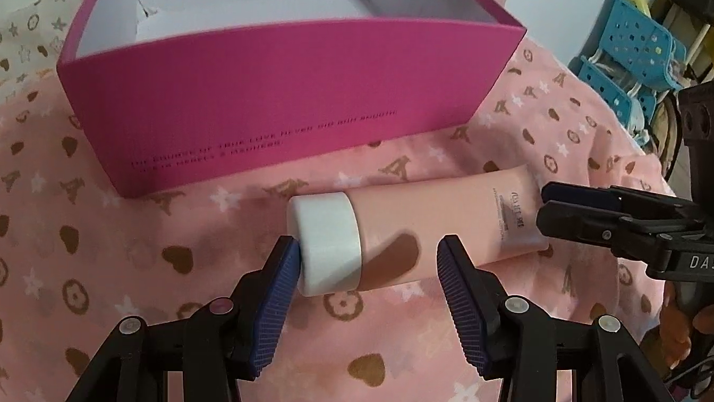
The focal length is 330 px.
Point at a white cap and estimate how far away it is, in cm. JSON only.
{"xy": [322, 222], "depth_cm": 12.4}
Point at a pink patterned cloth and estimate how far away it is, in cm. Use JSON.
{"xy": [370, 385], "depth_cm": 13.3}
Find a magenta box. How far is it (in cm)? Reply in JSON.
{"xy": [231, 44], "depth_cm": 12.7}
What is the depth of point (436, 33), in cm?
17.7
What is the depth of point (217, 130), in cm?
16.4
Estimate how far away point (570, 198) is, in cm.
17.9
